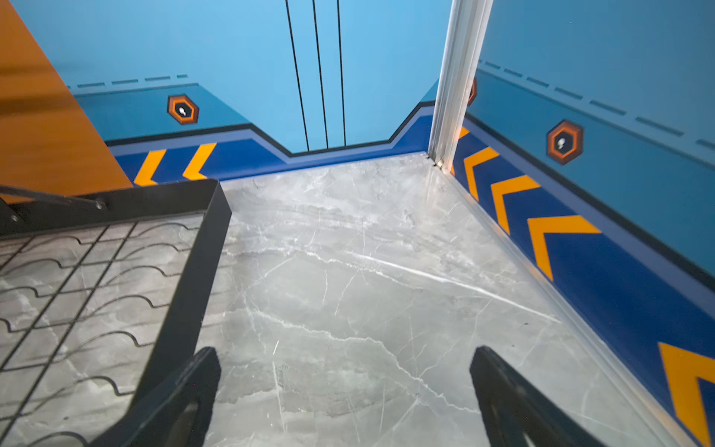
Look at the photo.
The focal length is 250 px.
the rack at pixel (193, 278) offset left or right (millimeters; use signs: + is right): -148
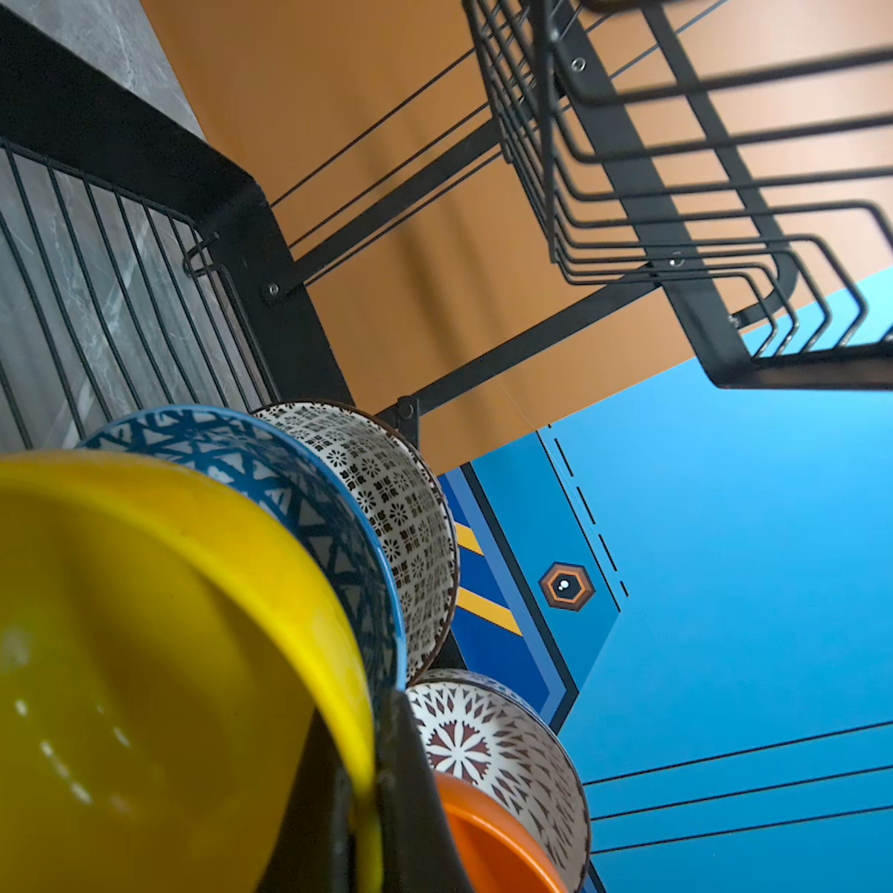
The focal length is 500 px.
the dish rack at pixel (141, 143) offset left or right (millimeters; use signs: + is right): -120
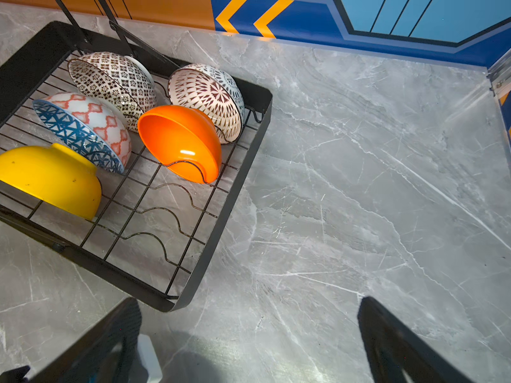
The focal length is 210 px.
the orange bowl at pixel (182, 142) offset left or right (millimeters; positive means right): -100
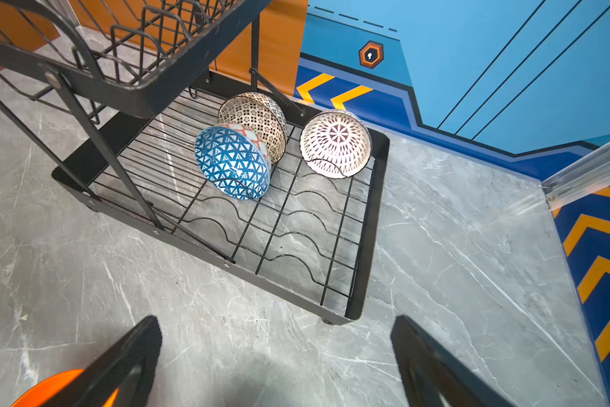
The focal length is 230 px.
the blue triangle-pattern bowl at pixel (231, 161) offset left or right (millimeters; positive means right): -70
